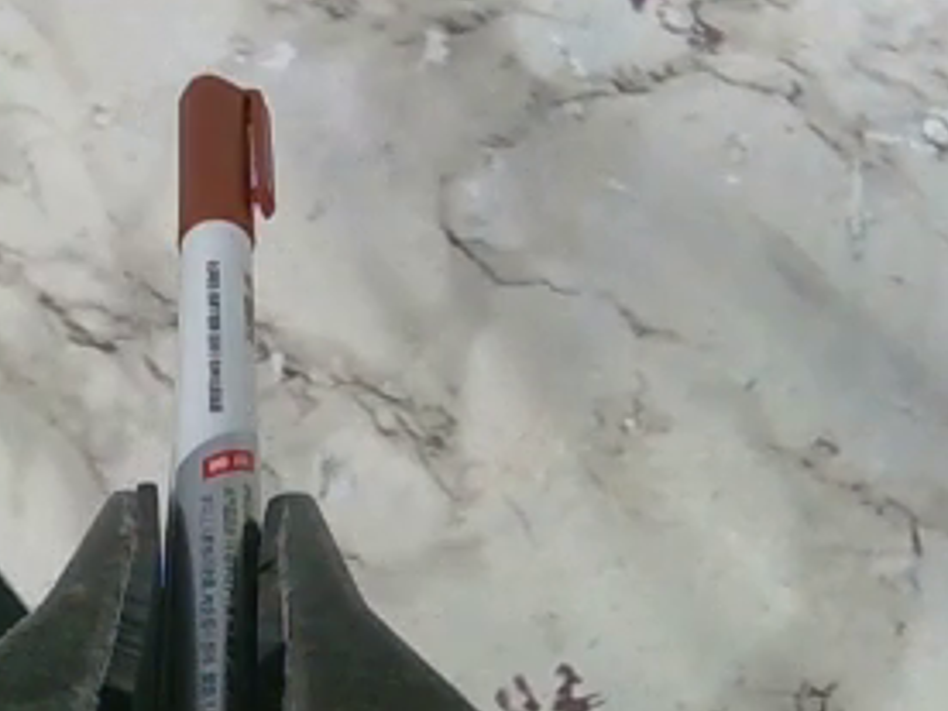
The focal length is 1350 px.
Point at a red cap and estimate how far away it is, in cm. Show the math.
Position in the image: (224, 118)
Edge pixels: (183, 156), (269, 156)
Size in the image = 269 − 183 = 86 px
Real size ≈ 1.3 cm
Distance from the camera = focal length × real size / size in the image = 1350 × 1.3 / 86 = 20.4 cm
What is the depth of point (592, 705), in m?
0.255
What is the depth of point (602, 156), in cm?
25.7
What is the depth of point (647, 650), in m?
0.249
